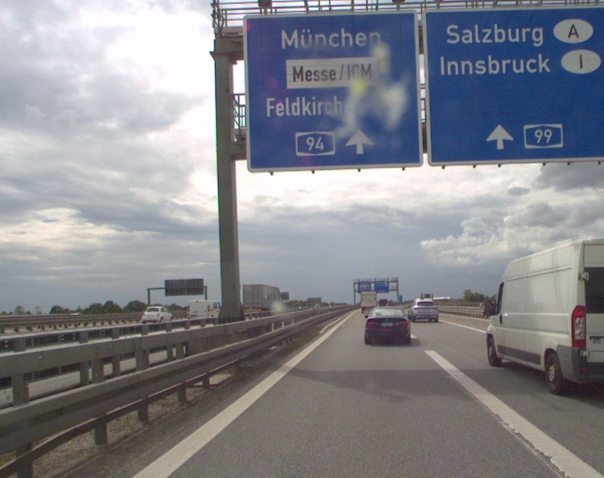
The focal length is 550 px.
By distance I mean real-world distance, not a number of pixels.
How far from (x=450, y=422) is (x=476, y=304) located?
44.0 meters

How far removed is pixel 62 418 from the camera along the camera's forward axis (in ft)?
16.5

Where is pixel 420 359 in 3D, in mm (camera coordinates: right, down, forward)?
(3145, 3114, 13863)

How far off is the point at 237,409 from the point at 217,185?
8.88 metres

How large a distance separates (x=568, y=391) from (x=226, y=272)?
10.0 m

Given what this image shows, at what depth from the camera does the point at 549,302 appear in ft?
27.9

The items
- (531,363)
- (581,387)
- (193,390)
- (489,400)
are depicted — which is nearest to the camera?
(581,387)

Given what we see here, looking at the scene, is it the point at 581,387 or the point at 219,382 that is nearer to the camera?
the point at 581,387

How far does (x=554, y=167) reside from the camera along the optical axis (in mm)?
14550

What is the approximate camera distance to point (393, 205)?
15.2 m

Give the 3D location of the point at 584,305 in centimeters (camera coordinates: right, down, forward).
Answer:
(393, 90, 713)

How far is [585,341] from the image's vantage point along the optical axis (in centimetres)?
700

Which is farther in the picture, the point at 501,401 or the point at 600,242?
the point at 501,401

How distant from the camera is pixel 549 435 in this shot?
219 inches

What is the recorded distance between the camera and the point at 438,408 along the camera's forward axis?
289 inches

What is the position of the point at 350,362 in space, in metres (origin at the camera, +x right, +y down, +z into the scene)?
(1.23, 3.06, 13.39)

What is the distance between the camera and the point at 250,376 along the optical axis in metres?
11.5

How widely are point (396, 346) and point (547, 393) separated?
10.2m

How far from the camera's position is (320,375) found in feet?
36.9

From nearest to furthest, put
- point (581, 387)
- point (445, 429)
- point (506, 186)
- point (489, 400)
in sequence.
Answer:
point (445, 429), point (581, 387), point (489, 400), point (506, 186)

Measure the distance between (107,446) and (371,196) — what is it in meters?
10.2

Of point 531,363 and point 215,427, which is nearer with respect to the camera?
point 215,427

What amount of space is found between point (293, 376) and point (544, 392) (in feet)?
16.7
